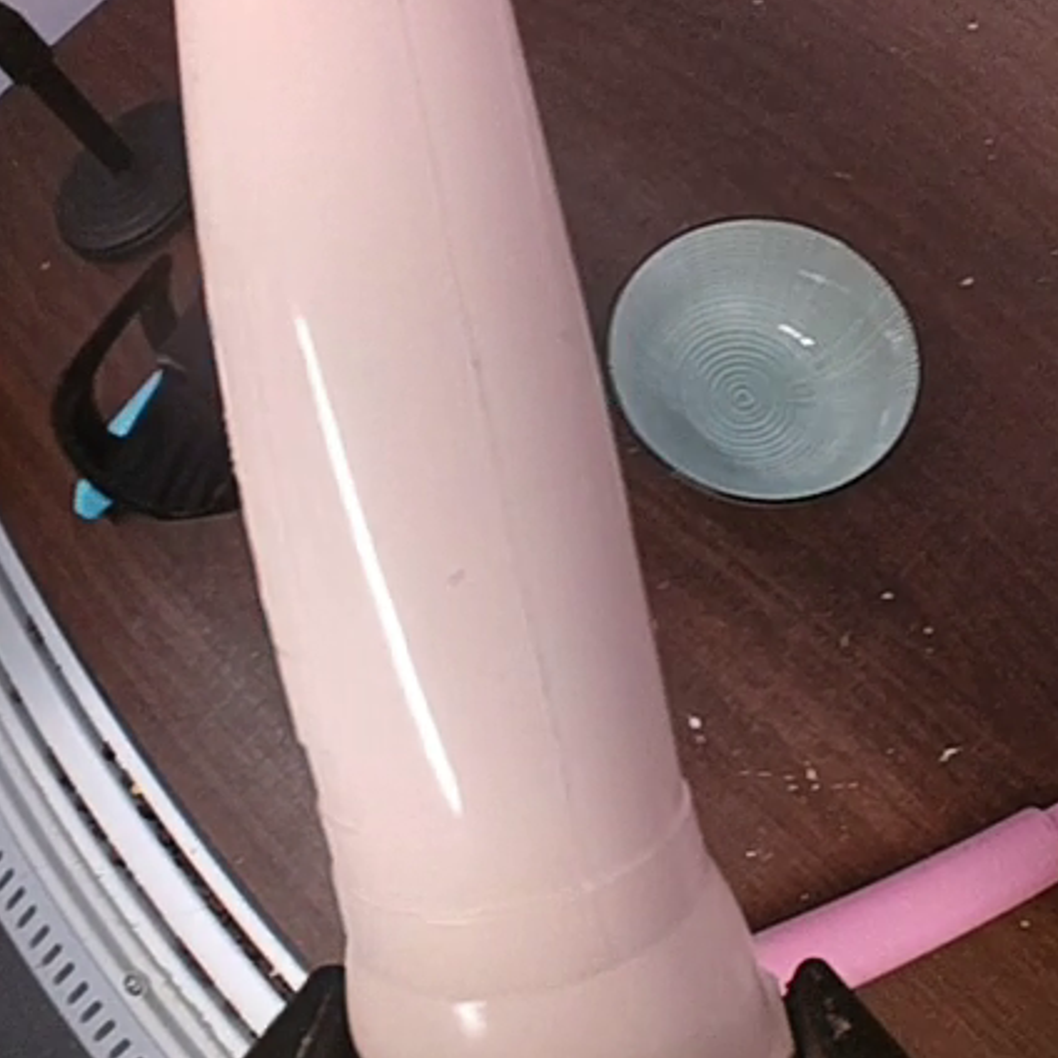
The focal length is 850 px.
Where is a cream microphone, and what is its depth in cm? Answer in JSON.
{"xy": [560, 994], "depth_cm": 6.3}
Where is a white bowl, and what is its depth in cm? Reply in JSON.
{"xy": [759, 345], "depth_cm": 32.0}
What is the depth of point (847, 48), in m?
0.374
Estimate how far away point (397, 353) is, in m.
0.061
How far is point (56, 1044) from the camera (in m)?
0.311
